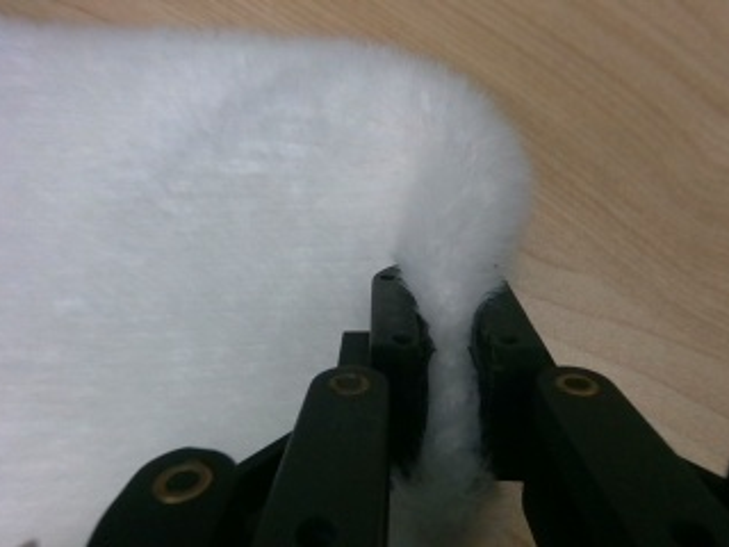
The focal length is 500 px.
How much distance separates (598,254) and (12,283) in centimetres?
16.2

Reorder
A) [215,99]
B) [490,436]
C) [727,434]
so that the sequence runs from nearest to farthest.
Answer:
[490,436] < [727,434] < [215,99]

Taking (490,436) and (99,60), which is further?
(99,60)

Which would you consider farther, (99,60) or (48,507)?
(99,60)

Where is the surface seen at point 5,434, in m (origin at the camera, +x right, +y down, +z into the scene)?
(-0.094, 0.042, 0.134)

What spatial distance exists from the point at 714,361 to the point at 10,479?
18.4cm

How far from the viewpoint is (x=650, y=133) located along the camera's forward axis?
0.135 m

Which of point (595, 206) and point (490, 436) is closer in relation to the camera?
point (490, 436)

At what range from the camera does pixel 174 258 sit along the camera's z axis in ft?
0.457

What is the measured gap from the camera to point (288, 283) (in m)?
0.122

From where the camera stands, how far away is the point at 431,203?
0.121 meters

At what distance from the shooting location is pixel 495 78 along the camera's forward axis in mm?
142

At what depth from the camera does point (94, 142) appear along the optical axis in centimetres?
14.8

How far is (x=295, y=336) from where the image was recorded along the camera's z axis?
0.388 feet

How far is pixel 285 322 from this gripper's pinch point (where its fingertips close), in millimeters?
35

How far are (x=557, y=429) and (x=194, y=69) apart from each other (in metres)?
0.139

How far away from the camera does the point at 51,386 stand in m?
0.136

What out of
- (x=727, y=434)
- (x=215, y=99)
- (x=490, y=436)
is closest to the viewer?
(x=490, y=436)

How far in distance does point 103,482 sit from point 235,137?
95 millimetres

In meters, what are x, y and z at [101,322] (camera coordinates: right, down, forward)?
(-0.071, 0.013, 0.138)

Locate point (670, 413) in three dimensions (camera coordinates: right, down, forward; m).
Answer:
(0.078, 0.036, 0.121)

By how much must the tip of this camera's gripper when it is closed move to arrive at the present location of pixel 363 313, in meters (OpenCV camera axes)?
(-0.016, 0.001, 0.010)

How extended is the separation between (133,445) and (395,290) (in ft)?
0.275

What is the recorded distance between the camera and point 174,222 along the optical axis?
0.463 feet

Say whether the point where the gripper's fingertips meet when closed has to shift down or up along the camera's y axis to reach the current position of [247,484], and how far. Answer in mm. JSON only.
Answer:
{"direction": "down", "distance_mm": 17}

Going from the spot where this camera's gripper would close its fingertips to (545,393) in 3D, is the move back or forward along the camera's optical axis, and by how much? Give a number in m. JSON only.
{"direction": "back", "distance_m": 0.043}

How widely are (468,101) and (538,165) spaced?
27 mm
